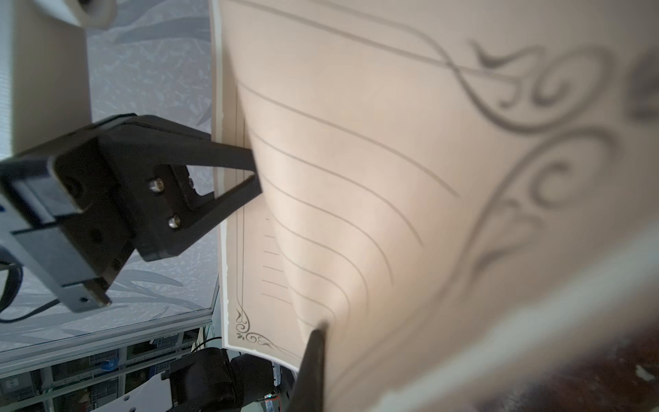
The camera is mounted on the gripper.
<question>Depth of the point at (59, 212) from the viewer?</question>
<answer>8.8 centimeters</answer>
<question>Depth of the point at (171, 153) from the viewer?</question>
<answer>11.4 centimeters</answer>
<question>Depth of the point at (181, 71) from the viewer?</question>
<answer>38.7 centimeters</answer>
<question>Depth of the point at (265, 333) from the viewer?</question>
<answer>18.7 centimeters</answer>
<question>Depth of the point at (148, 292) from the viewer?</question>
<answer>56.2 centimeters</answer>
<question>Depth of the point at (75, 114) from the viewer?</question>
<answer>11.4 centimeters</answer>
